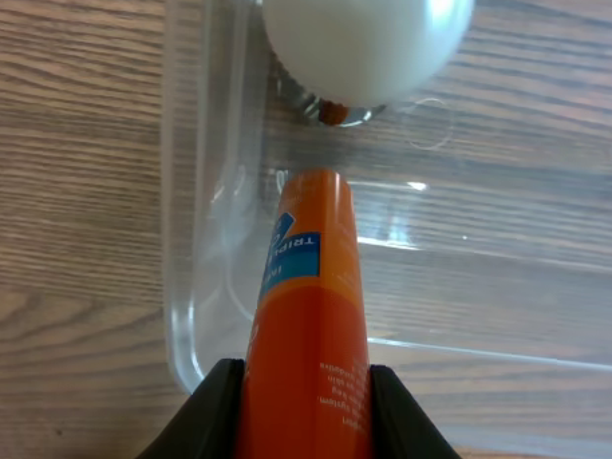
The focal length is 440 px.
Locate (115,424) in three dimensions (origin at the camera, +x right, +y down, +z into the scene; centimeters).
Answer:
(-10.8, 11.1, 24.4)

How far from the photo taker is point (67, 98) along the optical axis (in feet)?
0.571

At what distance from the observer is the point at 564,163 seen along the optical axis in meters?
0.183

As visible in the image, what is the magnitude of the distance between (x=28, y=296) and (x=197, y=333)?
8.5cm

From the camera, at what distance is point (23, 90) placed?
173mm

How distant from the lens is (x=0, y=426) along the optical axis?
0.806 ft

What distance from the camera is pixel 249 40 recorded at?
165 mm

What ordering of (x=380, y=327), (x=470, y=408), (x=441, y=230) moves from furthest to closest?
(x=470, y=408) → (x=380, y=327) → (x=441, y=230)

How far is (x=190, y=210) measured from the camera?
7.58 inches

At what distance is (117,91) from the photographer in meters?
0.173

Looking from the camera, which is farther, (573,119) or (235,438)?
(573,119)

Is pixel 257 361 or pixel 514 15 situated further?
pixel 514 15

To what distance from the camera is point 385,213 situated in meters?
0.193

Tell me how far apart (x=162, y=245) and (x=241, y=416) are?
13.7cm

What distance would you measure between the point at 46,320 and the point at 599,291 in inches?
10.69

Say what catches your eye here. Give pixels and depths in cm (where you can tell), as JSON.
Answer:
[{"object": "orange tube", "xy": [310, 321], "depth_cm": 8.9}, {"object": "white cap", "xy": [364, 35]}]

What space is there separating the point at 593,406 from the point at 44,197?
29.7 cm

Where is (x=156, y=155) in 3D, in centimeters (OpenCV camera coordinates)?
(-6.3, -3.1, 18.3)
